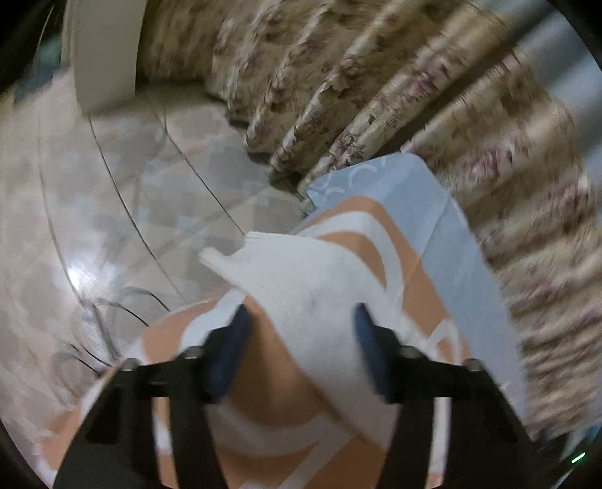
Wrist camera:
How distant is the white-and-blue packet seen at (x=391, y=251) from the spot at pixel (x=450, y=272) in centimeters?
No white-and-blue packet in this image.
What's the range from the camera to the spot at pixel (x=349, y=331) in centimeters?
17.3 centimetres.
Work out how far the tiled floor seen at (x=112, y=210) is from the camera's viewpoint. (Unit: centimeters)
58.7 centimetres.
